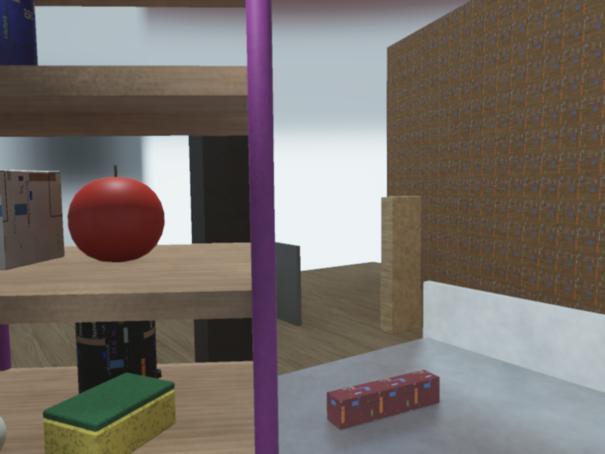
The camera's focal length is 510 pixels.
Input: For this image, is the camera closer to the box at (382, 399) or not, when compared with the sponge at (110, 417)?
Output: No.
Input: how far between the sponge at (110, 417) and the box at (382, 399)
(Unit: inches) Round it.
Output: 20
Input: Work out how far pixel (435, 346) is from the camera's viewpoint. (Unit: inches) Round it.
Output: 45
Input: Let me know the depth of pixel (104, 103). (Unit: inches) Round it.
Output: 13
